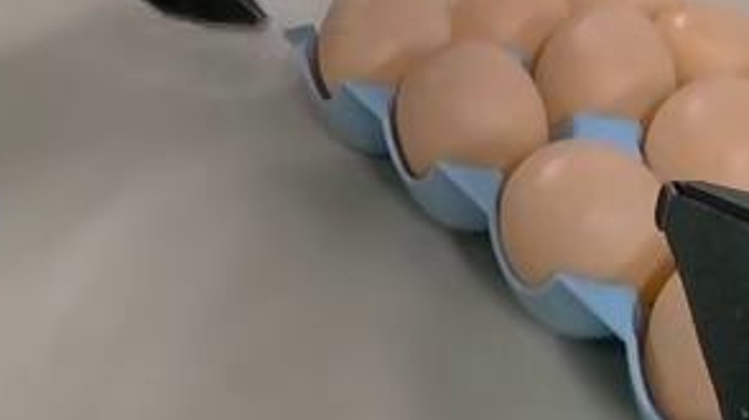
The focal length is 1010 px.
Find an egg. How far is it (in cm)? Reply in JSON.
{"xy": [467, 108], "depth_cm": 28.3}
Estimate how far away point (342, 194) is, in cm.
30.2
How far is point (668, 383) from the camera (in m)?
0.217
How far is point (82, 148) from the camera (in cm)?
31.0
